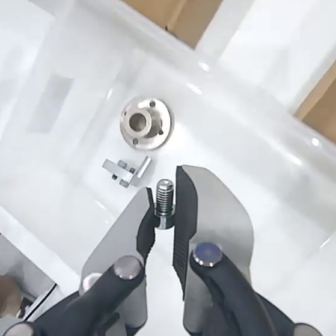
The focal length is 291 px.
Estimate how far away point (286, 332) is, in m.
0.071
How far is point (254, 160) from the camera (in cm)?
27.8
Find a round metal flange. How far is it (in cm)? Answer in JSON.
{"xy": [147, 124], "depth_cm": 28.1}
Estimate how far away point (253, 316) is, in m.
0.070
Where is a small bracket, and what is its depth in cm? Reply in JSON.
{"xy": [126, 170], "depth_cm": 30.6}
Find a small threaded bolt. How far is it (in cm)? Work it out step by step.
Pixel: (164, 201)
Edges: (164, 179), (164, 230)
Apparent size = 230 - 179 = 51 px
Physical size ~ 2.1 cm
Distance = focal length * physical size / apparent size = 291 * 2.1 / 51 = 12.0 cm
